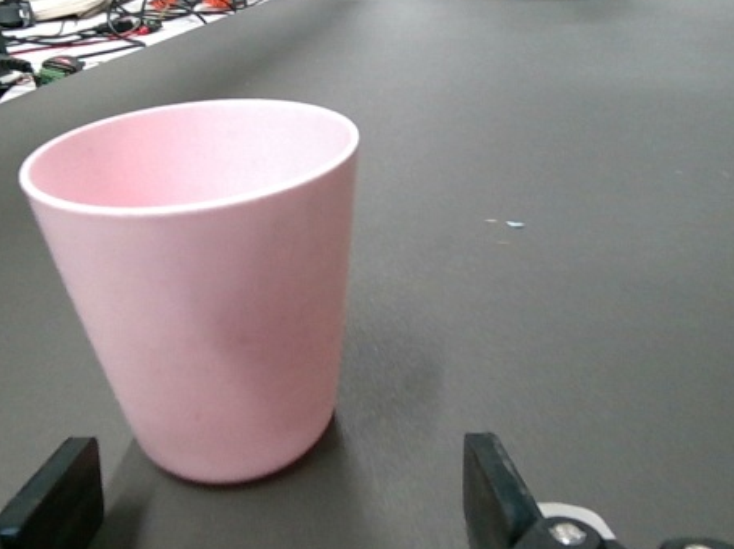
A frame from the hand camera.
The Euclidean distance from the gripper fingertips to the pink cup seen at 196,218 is 8.6 cm.
